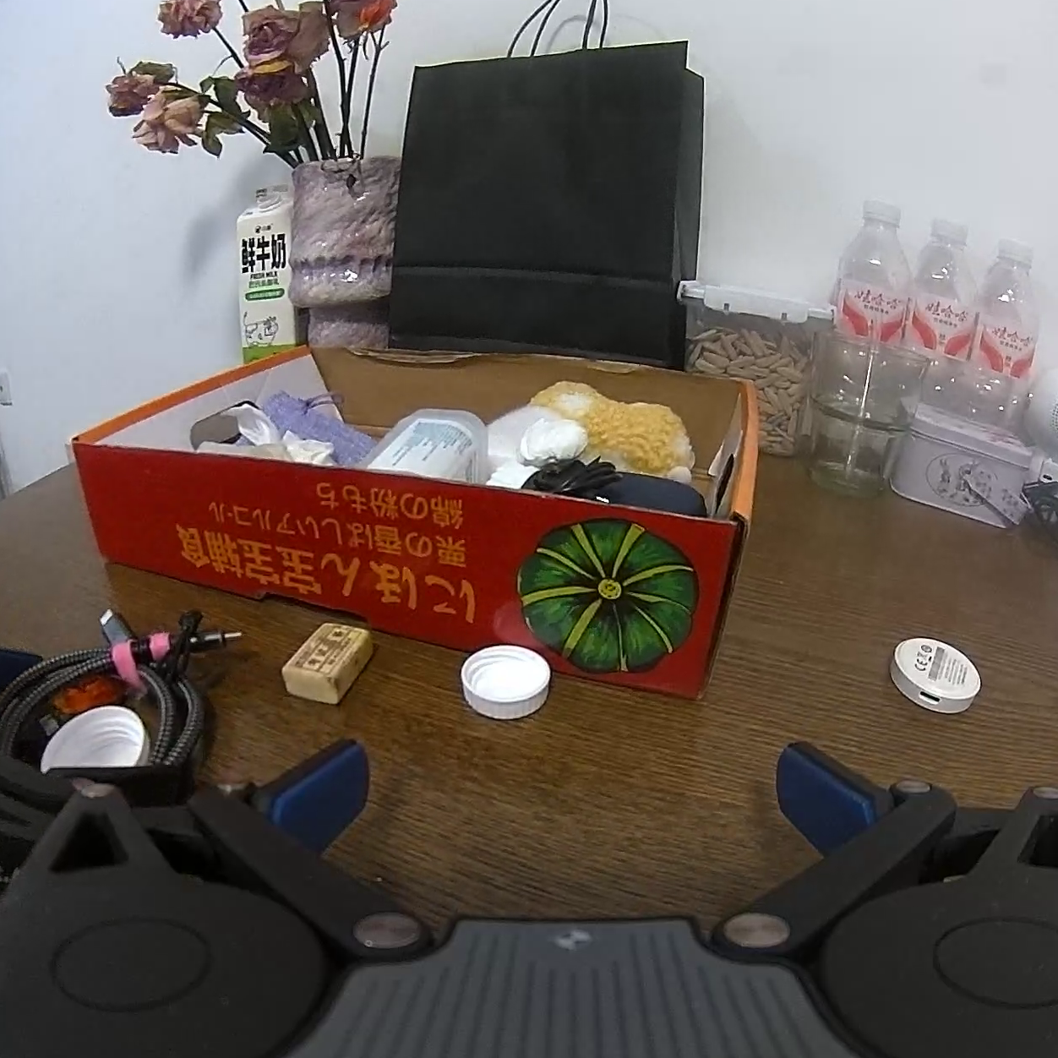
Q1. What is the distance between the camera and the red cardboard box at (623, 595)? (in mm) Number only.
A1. 204

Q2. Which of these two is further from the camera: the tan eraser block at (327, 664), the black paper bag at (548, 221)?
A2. black paper bag

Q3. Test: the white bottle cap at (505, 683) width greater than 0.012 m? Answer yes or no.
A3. Yes.

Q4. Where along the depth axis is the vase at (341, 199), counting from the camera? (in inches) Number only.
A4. 18.3

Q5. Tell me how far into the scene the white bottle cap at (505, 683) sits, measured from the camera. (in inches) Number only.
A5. 8.3

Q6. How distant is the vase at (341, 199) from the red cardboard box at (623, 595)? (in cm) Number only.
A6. 50.6

